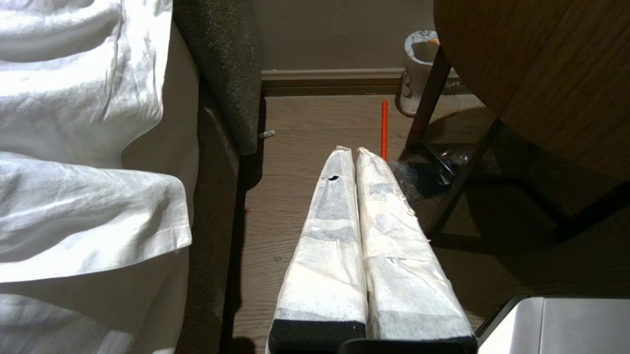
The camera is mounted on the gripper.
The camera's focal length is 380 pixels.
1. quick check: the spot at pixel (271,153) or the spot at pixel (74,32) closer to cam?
The spot at pixel (74,32) is the nearer one.
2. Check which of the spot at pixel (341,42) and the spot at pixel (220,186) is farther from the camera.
The farther one is the spot at pixel (341,42).
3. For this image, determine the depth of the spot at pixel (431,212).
Depth: 79.8 centimeters.
